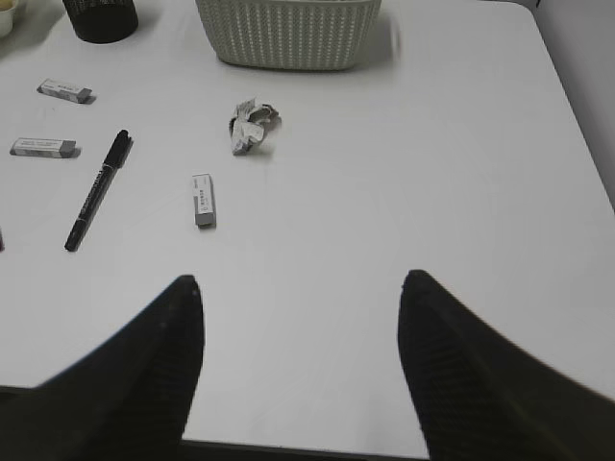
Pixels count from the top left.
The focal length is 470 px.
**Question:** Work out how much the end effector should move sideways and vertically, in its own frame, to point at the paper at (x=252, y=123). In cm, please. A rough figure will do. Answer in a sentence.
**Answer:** Go 4 cm left and 4 cm down.

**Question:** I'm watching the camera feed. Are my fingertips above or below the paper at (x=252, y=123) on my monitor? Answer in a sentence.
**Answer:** The fingertips appear below the paper at (x=252, y=123) in the photo.

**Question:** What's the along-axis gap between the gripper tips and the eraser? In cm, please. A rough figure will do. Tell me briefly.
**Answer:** Still 28 cm.

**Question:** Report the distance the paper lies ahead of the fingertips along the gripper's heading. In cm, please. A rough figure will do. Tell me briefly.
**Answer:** 35 cm.

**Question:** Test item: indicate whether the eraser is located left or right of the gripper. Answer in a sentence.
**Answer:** The answer is left.

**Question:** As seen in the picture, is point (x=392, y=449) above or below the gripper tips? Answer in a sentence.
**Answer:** In the picture, point (x=392, y=449) is below the gripper tips.

